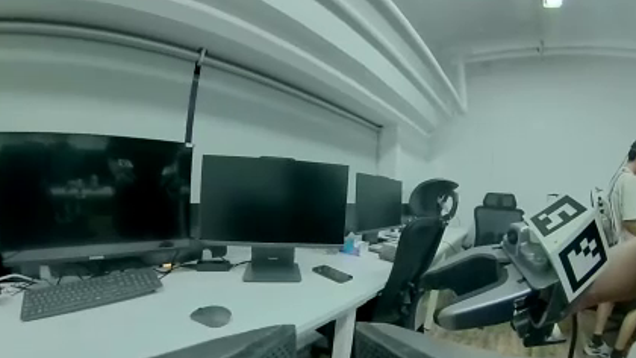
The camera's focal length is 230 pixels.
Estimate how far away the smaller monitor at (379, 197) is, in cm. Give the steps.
Physical size ≈ 31.6 cm
Edges: (379, 176), (379, 229)
Apparent size = 229 - 176 = 53 px
Distance from the camera = focal length * physical size / apparent size = 230 * 31.6 / 53 = 137.1 cm
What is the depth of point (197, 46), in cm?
91.8
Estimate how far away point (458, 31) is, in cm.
200.7
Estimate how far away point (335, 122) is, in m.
1.795
